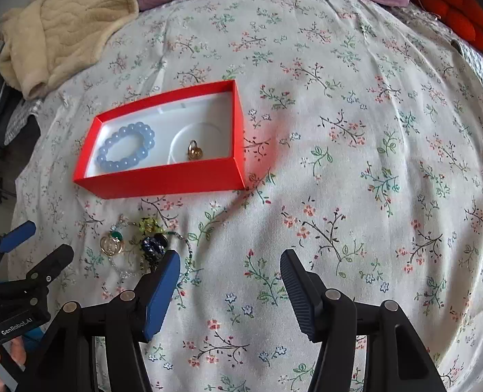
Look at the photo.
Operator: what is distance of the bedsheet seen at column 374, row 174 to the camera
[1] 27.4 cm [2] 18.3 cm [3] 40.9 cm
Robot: 2
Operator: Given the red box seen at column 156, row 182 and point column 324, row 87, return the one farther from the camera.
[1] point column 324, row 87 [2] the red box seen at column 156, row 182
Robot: 1
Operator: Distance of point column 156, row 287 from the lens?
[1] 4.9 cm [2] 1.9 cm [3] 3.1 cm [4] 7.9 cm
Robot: 4
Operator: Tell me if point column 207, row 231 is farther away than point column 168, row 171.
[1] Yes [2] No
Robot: 1
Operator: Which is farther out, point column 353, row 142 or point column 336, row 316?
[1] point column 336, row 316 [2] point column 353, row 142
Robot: 2
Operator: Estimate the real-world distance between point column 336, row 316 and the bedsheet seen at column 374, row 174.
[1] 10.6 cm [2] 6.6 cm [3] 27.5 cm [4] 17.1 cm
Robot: 4
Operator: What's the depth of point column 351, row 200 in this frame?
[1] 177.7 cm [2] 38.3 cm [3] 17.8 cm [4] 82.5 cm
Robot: 3
